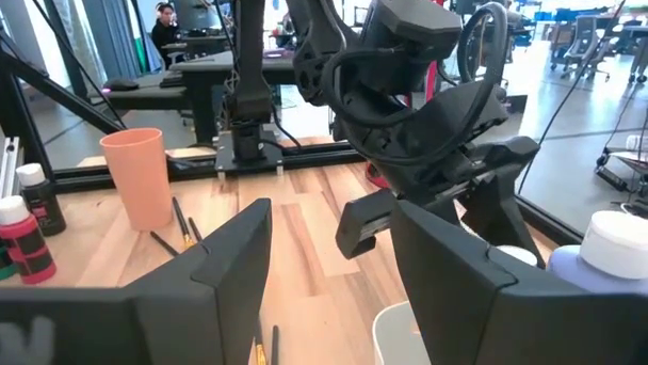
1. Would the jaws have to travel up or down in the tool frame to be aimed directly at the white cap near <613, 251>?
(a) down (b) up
(a) down
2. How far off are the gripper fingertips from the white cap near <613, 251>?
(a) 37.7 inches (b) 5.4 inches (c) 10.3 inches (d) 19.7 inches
(b) 5.4 inches
